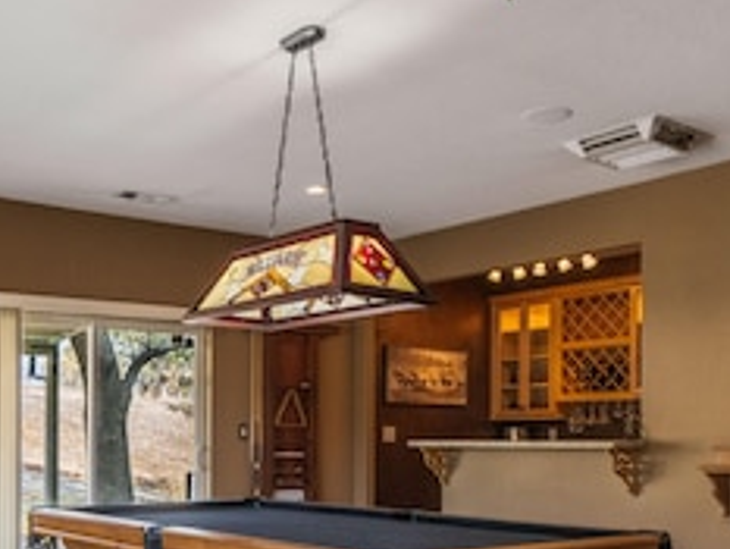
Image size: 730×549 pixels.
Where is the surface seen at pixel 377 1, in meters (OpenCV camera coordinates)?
(0.05, -0.97, 3.68)

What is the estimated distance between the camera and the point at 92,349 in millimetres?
6900

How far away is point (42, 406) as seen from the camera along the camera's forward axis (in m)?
6.76

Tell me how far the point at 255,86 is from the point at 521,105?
128 cm

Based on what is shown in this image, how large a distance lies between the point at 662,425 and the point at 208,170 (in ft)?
10.3

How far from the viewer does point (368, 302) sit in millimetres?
3907

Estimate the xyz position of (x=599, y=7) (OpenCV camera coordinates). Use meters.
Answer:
(0.87, -0.96, 3.74)

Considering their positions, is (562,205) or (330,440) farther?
(330,440)

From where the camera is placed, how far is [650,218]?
19.9ft

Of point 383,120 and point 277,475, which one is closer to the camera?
point 383,120

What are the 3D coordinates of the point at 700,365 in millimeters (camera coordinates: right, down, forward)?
(1958, 544, 5633)

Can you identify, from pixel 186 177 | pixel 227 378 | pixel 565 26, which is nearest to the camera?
pixel 565 26

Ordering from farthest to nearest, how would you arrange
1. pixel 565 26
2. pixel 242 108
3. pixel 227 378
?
pixel 227 378, pixel 242 108, pixel 565 26

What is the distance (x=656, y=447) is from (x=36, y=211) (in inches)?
172

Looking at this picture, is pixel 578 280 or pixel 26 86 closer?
pixel 26 86

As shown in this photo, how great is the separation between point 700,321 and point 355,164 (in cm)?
222

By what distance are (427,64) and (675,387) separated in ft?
8.70

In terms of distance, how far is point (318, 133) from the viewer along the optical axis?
524cm

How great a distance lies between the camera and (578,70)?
14.3ft

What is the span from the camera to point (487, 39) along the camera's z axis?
4.03m

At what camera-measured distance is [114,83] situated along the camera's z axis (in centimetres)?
455

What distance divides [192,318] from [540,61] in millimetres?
1867

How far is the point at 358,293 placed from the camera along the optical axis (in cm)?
362
